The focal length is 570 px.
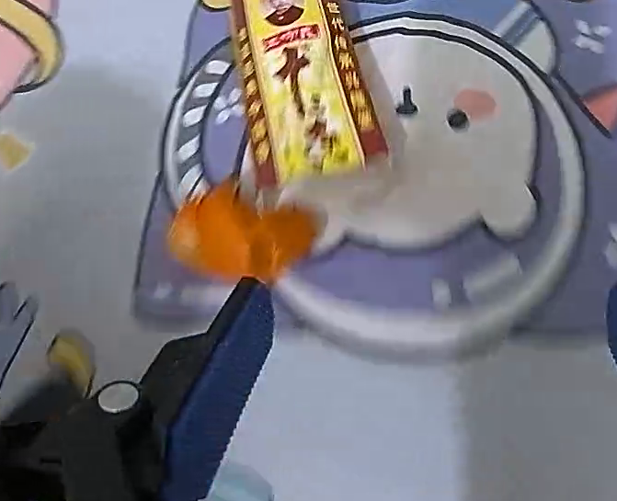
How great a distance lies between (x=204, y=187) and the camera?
270 millimetres

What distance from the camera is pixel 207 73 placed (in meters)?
0.292

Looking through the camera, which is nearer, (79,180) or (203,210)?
(203,210)

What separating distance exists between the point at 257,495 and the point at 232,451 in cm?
2.1

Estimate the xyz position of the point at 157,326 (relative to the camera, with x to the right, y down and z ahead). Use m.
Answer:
(-0.069, 0.036, 0.251)

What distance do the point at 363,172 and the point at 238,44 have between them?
0.086 m

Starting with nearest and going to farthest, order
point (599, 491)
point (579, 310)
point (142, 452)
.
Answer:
point (142, 452)
point (599, 491)
point (579, 310)

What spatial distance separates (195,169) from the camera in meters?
0.275

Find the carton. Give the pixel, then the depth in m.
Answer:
(305, 82), 0.235 m

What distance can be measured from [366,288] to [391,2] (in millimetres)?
155

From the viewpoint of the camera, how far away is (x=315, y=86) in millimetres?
234

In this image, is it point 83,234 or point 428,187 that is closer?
point 428,187

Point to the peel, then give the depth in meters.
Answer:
(241,238), 0.227 meters

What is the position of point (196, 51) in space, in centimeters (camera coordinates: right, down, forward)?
(-6.6, -10.7, 29.8)

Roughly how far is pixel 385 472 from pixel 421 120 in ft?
0.525

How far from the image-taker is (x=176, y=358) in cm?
10.1

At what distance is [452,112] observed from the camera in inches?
10.12

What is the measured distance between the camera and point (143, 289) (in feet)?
0.848

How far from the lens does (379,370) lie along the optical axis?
22.8 cm
